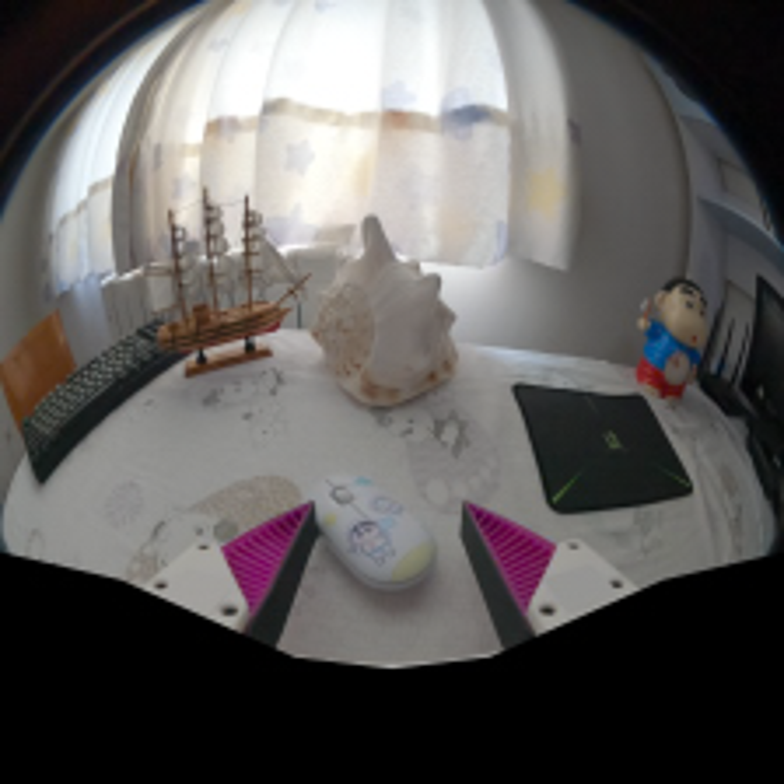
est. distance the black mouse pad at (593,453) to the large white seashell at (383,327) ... 11 inches
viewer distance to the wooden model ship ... 14 inches
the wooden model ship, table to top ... 8 inches
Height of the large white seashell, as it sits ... 6 inches
